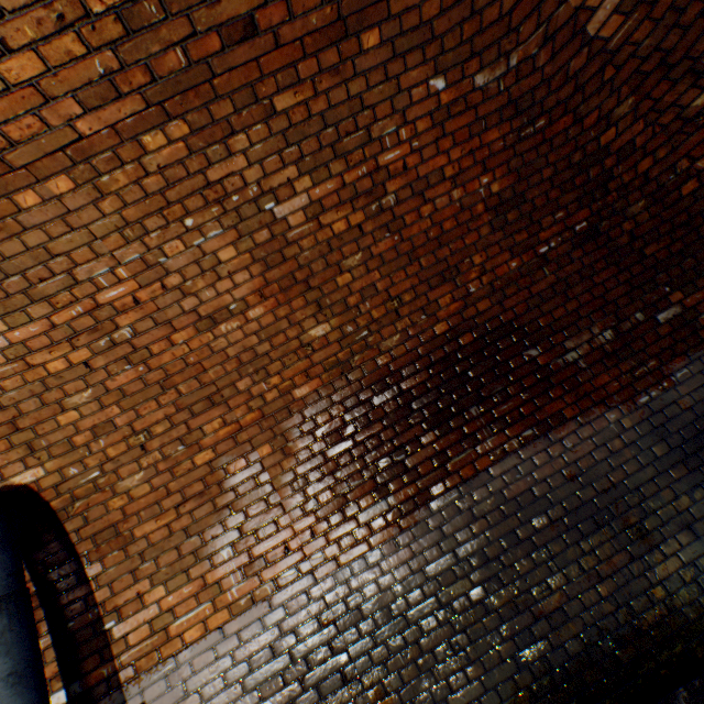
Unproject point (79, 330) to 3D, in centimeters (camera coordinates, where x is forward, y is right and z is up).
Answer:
(237, -183, 14)

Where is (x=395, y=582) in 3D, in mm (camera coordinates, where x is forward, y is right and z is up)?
(2633, 325, -1724)

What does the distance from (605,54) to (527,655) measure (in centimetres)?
427

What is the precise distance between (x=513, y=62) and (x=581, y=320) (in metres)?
2.03

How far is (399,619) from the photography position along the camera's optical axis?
101 inches

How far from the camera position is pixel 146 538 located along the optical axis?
2.72 metres

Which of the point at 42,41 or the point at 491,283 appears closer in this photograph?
the point at 42,41

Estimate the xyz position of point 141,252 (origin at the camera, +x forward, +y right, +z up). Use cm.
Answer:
(226, -135, 64)

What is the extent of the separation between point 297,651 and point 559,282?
3.59 meters

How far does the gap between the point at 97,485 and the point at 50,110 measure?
96.0 inches

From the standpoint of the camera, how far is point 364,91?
7.16 feet

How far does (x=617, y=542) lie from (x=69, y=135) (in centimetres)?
418

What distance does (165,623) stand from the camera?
2588mm

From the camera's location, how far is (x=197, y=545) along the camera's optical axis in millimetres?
2738

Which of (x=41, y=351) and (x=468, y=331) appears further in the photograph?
(x=468, y=331)

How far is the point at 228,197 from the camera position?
7.40 ft

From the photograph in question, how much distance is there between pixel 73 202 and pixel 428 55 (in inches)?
89.8

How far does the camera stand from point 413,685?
2.45 meters

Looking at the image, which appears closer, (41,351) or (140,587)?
(41,351)

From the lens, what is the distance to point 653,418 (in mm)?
2820

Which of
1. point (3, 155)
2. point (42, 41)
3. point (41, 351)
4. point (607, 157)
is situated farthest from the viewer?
point (607, 157)

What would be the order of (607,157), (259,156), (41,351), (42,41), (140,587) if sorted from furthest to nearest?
(607,157)
(140,587)
(41,351)
(259,156)
(42,41)

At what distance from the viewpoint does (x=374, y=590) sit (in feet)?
8.63
